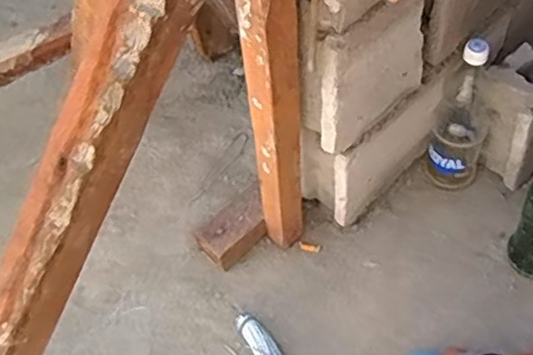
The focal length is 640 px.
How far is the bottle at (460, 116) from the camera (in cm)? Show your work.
Opposite edges: (483, 39), (444, 188)
Real size: about 23.0 cm
Apparent size = sqrt((483 - 444)^2 + (188 - 39)^2) = 154 px
Depth = focal length * real size / apparent size = 640 * 23.0 / 154 = 95.6 cm
